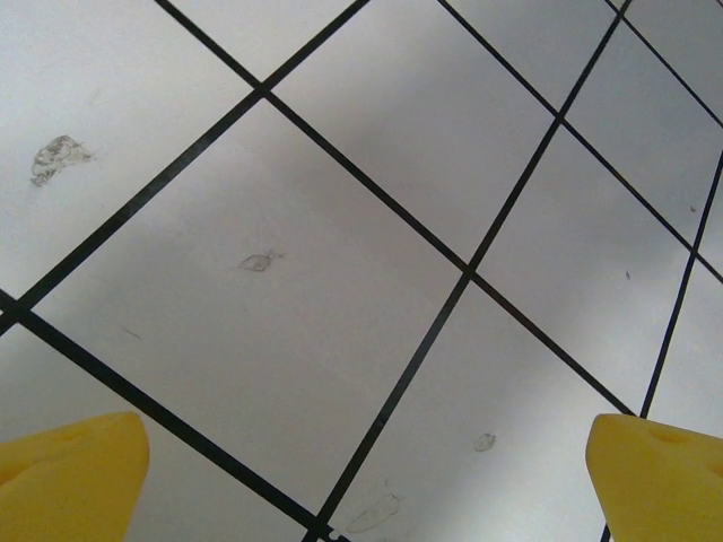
10 centimetres — is point (478, 355) closer than that to the camera? No
Not the pixel distance, the real one: how far is point (478, 355) from point (443, 124)? Measure in cm. Roughly is fine. 9 centimetres
Along the viewing direction, how far away is point (443, 124)? Measure in cm. Roughly is fine. 18 centimetres
Camera distance of point (127, 325)? Measure in cm. Roughly is fine. 12 centimetres
I'm trying to tell which is farther from the camera, point (627, 33) or point (601, 158). Point (627, 33)
Compute the depth of point (118, 158) in camera coordinates. Measure in cm. Roughly is fine. 13 centimetres
What's the depth of point (679, 299) in this frame? Measure in cm. Roughly is fine. 21 centimetres
